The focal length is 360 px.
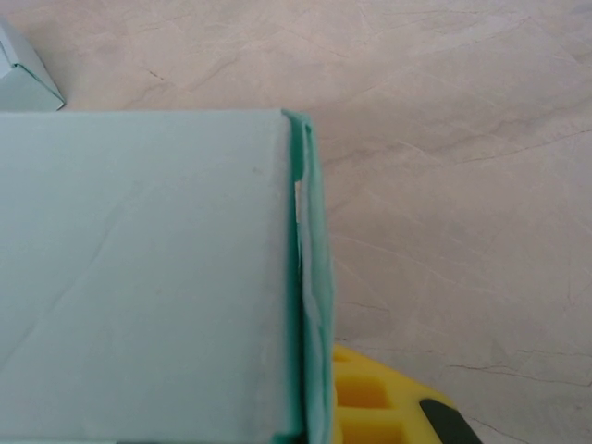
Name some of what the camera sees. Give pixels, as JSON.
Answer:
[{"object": "paper box", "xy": [313, 277]}]

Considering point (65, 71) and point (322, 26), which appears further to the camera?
point (65, 71)

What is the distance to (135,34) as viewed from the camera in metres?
0.301

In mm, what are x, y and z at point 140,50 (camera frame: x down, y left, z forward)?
(-140, 123, 291)

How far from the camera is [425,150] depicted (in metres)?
0.190

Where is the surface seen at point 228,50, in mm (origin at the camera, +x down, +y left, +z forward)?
(-125, 46, 262)

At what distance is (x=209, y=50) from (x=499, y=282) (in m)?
0.242

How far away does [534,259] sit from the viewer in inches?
6.15

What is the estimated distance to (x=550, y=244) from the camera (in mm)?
157

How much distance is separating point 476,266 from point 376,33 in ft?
0.519

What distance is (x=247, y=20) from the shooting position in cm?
26.9

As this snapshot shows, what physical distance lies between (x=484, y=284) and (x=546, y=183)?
0.187 ft

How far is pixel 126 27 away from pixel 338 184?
25.0 centimetres

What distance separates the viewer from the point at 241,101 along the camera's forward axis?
0.239 meters

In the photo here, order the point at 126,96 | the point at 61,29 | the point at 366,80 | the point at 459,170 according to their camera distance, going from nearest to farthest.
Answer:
the point at 459,170
the point at 366,80
the point at 126,96
the point at 61,29

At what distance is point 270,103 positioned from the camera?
232 mm

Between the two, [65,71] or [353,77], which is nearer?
[353,77]

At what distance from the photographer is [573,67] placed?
7.27 inches
